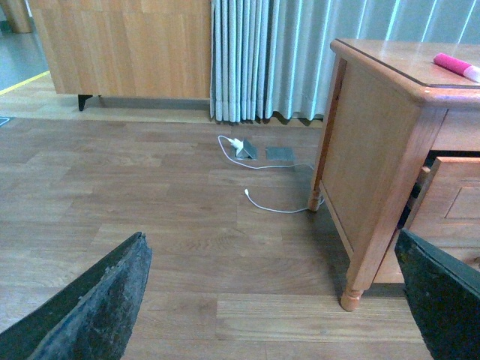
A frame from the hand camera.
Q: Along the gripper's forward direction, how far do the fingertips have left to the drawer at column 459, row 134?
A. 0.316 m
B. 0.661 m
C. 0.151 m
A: A
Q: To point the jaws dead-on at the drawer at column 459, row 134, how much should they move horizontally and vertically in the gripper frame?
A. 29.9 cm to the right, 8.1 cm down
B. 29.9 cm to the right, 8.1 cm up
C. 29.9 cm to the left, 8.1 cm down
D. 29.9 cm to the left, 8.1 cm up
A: A
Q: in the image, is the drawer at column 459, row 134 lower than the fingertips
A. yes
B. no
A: B
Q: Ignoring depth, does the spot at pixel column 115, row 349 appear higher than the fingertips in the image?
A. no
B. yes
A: A
